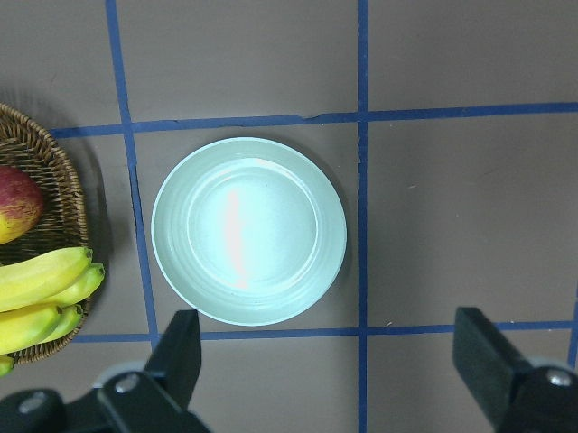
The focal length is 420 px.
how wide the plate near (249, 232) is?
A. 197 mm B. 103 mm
A.
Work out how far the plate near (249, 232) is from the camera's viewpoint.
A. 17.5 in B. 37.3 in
A.
